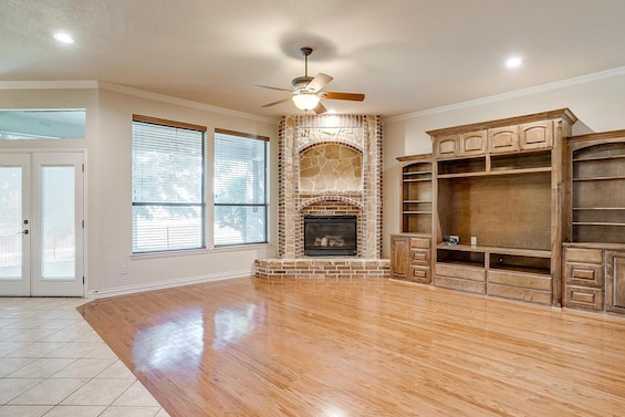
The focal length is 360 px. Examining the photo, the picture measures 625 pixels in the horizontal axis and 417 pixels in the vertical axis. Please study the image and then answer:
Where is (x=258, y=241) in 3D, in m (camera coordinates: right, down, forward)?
(-1.10, 0.68, 7.19)

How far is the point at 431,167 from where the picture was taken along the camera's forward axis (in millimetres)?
6322

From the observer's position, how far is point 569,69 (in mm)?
4615

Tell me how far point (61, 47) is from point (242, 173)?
3473 millimetres

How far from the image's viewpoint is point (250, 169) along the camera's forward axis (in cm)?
709

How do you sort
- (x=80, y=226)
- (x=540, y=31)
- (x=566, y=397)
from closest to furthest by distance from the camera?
(x=566, y=397) < (x=540, y=31) < (x=80, y=226)

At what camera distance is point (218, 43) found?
391 centimetres

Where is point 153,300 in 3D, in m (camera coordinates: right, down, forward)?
(-2.25, 1.30, 5.00)

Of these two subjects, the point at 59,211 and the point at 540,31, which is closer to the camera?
the point at 540,31

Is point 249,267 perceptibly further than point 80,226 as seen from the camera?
Yes

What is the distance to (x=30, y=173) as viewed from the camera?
5177 millimetres

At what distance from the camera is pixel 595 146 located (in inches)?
185

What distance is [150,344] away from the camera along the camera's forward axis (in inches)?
132

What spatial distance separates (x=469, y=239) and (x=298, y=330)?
12.1 feet

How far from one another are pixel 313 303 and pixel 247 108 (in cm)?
377

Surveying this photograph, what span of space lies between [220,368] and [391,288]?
3.55 metres

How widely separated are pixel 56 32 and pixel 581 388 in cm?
561

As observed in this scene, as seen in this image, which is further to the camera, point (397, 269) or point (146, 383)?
point (397, 269)

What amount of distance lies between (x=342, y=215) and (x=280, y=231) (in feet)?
4.19

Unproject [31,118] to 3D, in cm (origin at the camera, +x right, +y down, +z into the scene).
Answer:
(-422, -134, 536)

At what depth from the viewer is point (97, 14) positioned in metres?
3.33

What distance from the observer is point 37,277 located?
5.16 metres

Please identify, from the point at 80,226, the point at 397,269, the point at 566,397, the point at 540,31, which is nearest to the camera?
the point at 566,397
